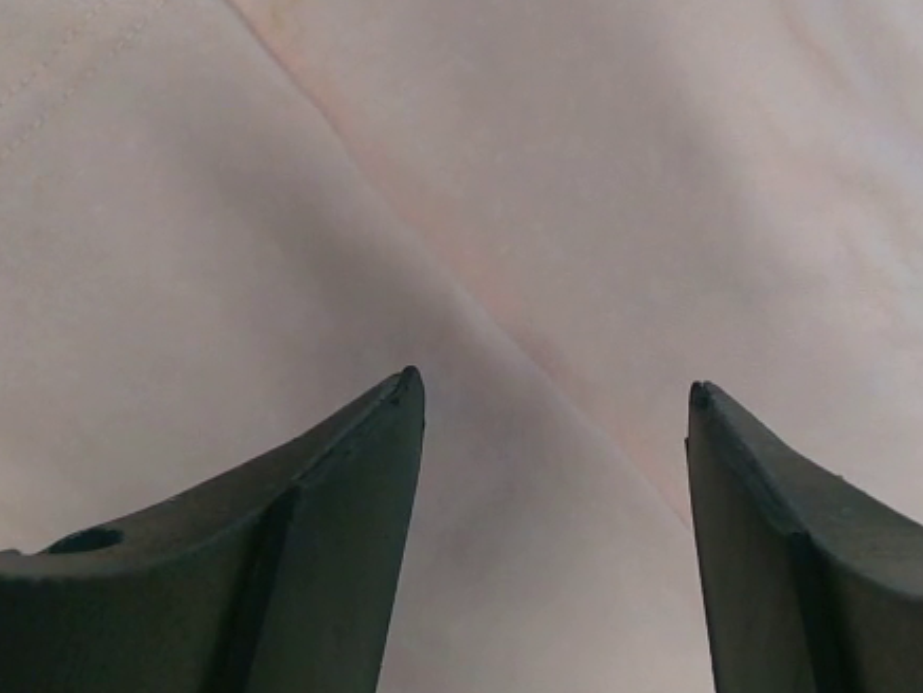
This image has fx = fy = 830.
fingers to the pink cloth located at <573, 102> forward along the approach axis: 3 in.
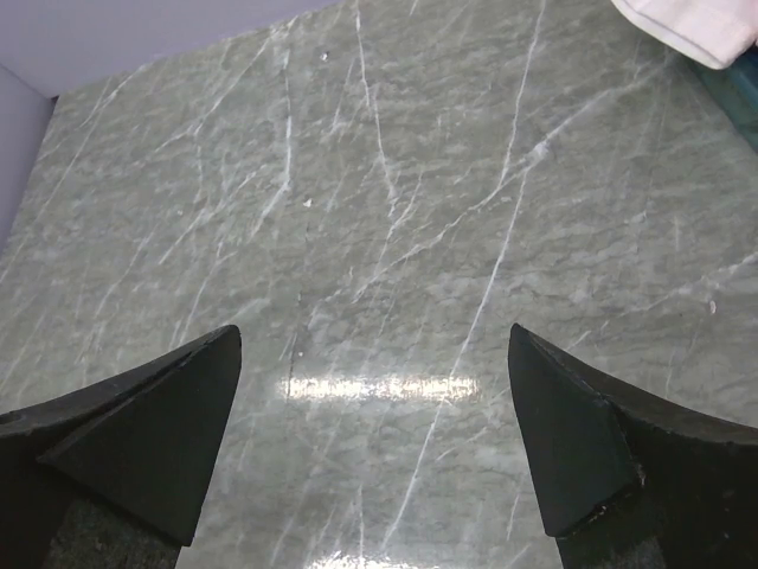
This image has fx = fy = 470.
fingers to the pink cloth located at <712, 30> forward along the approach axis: 9 in.
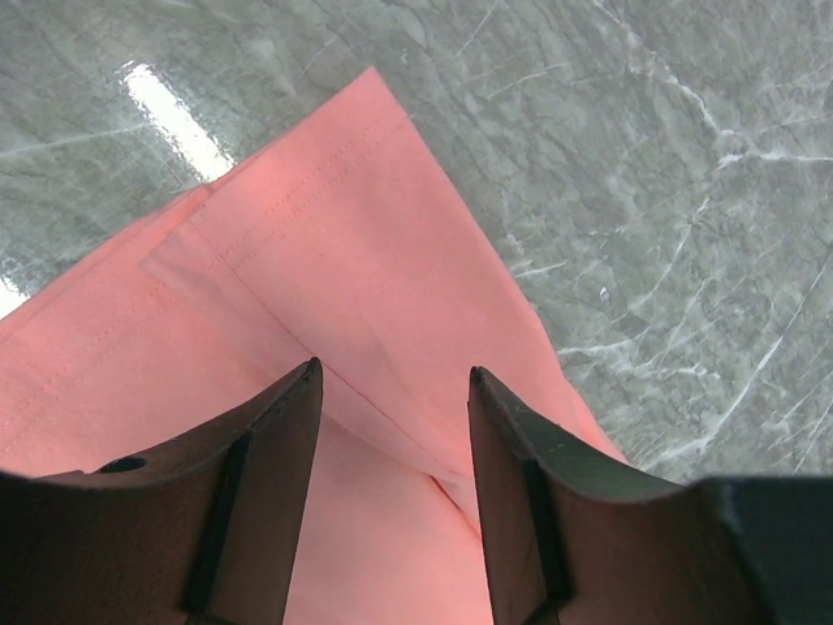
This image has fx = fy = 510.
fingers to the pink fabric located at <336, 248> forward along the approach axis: 3 in.
